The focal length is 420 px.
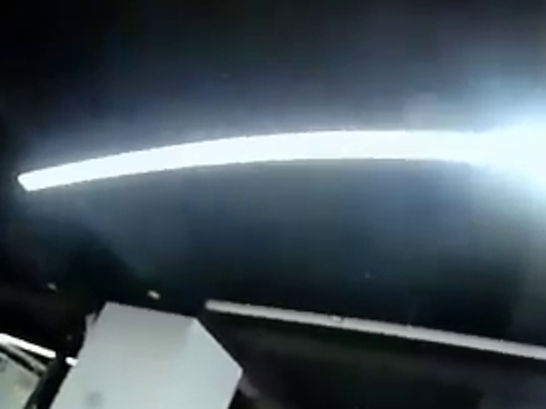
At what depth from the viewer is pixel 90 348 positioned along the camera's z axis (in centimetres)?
326.3

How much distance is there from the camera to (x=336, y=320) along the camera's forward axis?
2.853m

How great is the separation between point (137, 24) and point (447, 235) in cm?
196.4

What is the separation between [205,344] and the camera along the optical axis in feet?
11.006

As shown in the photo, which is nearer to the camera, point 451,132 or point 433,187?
point 451,132

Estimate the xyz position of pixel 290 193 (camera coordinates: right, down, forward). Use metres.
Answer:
(0.104, -0.065, 2.435)

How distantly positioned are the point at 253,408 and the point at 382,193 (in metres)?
3.609

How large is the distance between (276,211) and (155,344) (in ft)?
5.115

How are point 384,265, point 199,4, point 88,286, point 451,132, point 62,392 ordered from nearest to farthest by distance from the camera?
point 451,132 → point 199,4 → point 384,265 → point 62,392 → point 88,286

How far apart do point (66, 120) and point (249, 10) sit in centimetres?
140.4

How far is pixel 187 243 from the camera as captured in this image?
297.8cm

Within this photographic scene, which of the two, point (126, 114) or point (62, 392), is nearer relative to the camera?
point (126, 114)

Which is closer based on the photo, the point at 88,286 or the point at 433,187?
the point at 433,187

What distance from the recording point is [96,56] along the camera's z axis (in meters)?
2.069

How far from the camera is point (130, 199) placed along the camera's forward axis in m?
2.789

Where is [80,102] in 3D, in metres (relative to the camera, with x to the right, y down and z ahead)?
(-1.105, -0.669, 2.310)

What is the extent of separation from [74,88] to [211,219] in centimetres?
121.3

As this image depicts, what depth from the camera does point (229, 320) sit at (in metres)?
3.322

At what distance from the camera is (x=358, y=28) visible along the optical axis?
169.1cm

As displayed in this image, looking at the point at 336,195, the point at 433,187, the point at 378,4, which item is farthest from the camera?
the point at 336,195

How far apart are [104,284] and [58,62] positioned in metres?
2.277

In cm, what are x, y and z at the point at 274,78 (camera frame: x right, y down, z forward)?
(3.2, -60.9, 197.1)

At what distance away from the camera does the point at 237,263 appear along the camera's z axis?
9.819ft
